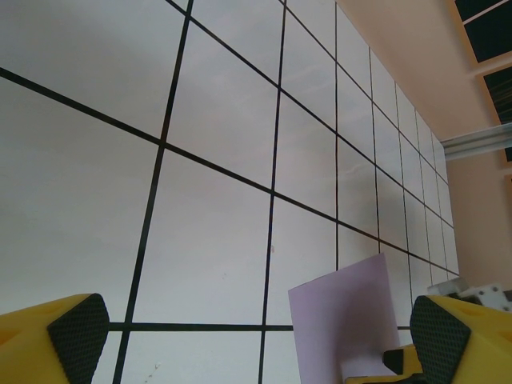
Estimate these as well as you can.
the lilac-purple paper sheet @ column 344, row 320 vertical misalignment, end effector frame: down: 0.168 meters
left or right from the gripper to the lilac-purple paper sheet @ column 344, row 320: right
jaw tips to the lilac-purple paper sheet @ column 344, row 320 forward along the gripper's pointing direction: 0.146 meters
